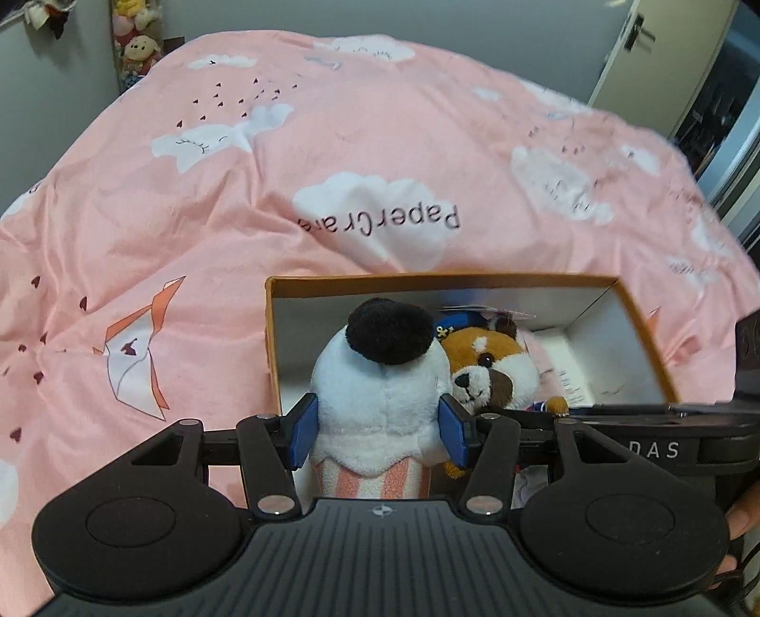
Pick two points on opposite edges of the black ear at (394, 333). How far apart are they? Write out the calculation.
Real size ≈ 3.3 cm
Edge pixels: (347, 322), (431, 342)
Size in the image = √((431 - 347)² + (342 - 322)²) = 86 px
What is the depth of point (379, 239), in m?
0.34
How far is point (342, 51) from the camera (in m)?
0.69
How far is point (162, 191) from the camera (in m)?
0.30
